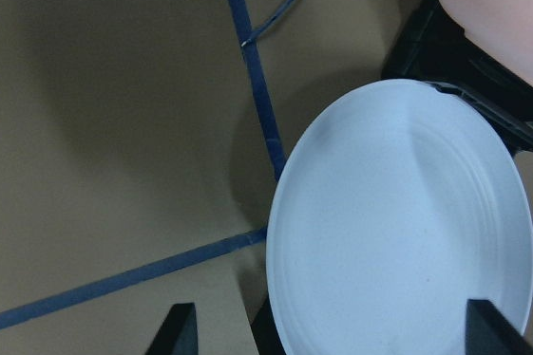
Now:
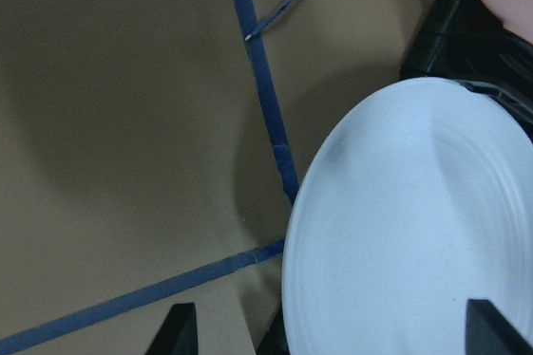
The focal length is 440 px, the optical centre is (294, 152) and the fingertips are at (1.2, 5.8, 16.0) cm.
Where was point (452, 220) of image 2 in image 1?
[427, 209]
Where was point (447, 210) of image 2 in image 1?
[423, 199]
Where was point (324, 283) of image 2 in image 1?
[308, 260]
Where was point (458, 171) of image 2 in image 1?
[434, 165]
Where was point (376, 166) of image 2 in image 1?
[356, 158]
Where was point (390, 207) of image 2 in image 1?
[369, 195]
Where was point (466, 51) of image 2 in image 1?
[440, 56]
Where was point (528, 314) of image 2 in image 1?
[499, 299]
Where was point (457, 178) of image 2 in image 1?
[433, 171]
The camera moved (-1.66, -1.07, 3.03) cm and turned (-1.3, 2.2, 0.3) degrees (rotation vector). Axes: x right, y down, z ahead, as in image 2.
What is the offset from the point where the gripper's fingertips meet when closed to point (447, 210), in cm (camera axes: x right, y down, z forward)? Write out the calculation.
In image 1: (423, 199)
Lens distortion: small
With the camera's turn undone = (423, 199) rotated by (1.3, -2.2, -0.3) degrees = (405, 188)
Parallax in x = 405 − 447 = -42 px
Pixels from centre = 405 − 294 = 111 px
Depth = (focal length × move right − pixels from centre × move ahead) ÷ parallax = (440 × (-1.66) − 111 × 3.03) ÷ (-42) = (-730.4 − 336.33) ÷ (-42) = -1066.73 ÷ (-42) = 25.4 cm
Right of the camera = (x − centre x) × depth ÷ focal length = (447 − 294) × 25.4 ÷ 440 = 8.8 cm
Down from the camera = (y − centre y) × depth ÷ focal length = (210 − 152) × 25.4 ÷ 440 = 3.3 cm
From the fingertips = (right, down, depth) − fingertips = (8.8, 3.3, 25.4) − (1.2, 5.8, 16.0) = (7.6, -2.5, 9.4) cm
Would the fingertips close on that exact spot? no
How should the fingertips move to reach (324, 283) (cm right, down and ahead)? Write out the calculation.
In image 1: (308, 260)
Lens distortion: small
With the camera's turn undone = (308, 260) rotated by (1.3, -2.2, -0.3) degrees = (292, 249)
Parallax in y = 249 − 283 = -34 px
Pixels from centre = 249 − 152 = 97 px
Depth = (focal length × move down − pixels from centre × move ahead) ÷ parallax = (440 × (-1.07) − 97 × 3.03) ÷ (-34) = (-470.8 − 293.91) ÷ (-34) = -764.71 ÷ (-34) = 22.5 cm
Right of the camera = (x − centre x) × depth ÷ focal length = (324 − 294) × 22.5 ÷ 440 = 1.5 cm
Down from the camera = (y − centre y) × depth ÷ focal length = (283 − 152) × 22.5 ÷ 440 = 6.7 cm
From the fingertips = (right, down, depth) − fingertips = (1.5, 6.7, 22.5) − (1.2, 5.8, 16.0) = (0.3, 0.9, 6.5) cm
Would the fingertips close on that exact spot? no
